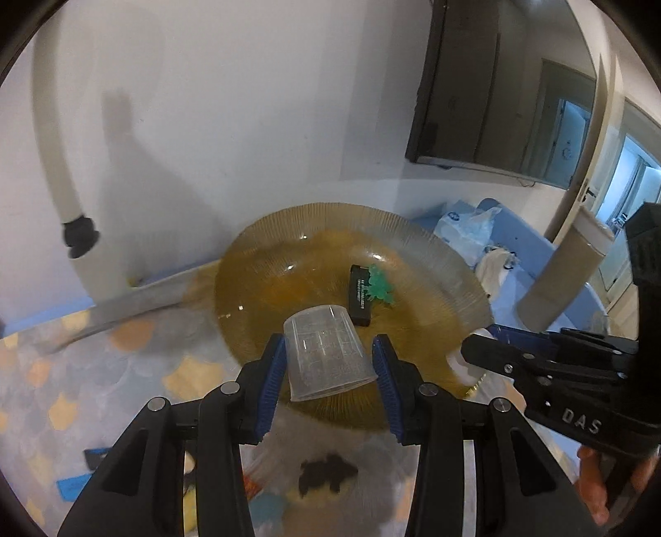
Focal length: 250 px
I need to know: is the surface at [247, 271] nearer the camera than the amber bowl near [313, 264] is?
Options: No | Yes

Yes

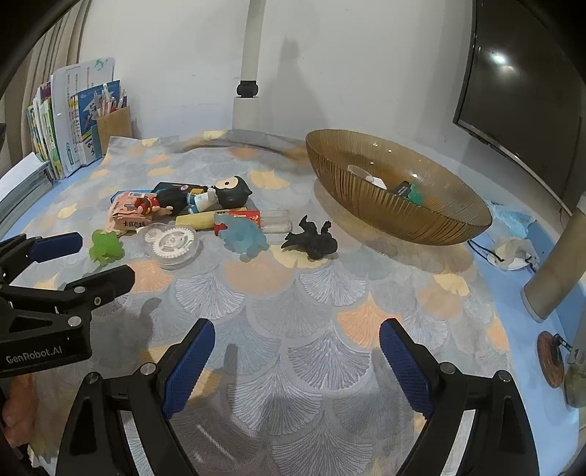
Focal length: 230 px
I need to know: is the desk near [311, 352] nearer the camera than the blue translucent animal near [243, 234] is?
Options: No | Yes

Yes

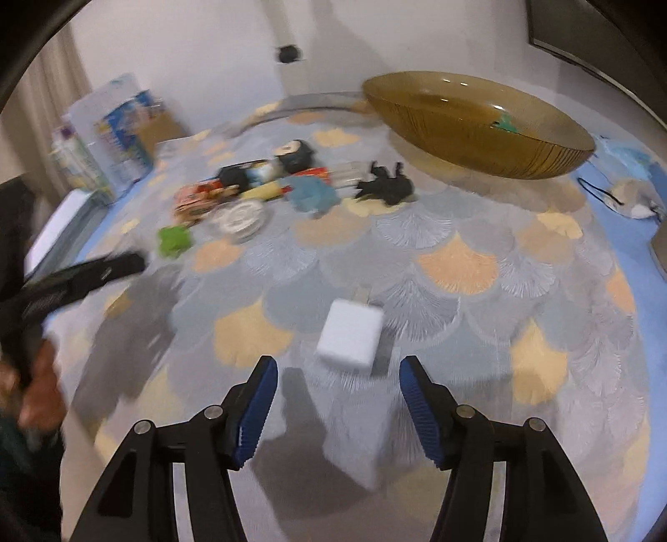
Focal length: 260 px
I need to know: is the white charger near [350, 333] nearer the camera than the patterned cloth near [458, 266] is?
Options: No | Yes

Yes

